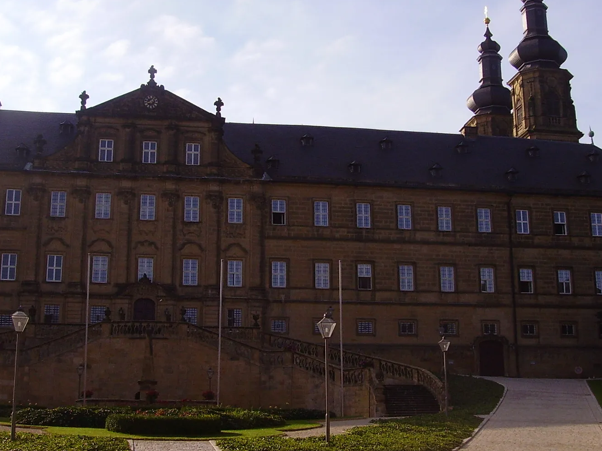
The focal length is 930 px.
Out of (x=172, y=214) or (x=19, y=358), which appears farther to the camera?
(x=172, y=214)

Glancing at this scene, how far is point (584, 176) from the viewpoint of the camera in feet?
191

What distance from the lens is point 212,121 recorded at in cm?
5388

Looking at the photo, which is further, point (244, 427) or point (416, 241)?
point (416, 241)

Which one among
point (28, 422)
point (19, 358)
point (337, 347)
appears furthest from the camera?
point (337, 347)

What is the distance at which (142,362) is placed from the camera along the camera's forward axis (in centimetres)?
4399

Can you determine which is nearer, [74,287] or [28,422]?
[28,422]

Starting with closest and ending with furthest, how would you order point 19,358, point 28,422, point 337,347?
1. point 28,422
2. point 19,358
3. point 337,347

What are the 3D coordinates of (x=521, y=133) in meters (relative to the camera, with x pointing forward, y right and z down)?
(73.34, 17.34, -7.23)

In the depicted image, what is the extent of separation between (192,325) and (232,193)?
1124cm

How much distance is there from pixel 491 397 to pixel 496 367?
39.8ft

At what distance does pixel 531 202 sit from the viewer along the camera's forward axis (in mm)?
57391

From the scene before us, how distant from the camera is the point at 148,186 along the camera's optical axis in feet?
173

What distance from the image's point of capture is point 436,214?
184ft

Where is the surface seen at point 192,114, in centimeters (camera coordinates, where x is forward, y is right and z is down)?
(5378, -626, -644)

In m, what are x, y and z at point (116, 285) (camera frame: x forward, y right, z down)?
(51.08, -10.09, 3.30)

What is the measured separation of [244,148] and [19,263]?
14.9 metres

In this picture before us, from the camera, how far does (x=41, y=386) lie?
42.2 meters

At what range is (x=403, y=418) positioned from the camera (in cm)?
3650

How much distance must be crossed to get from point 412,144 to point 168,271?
1833cm

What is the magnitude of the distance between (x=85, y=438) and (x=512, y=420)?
1755 cm

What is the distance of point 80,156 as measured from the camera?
172ft

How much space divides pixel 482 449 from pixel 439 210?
29.3 meters
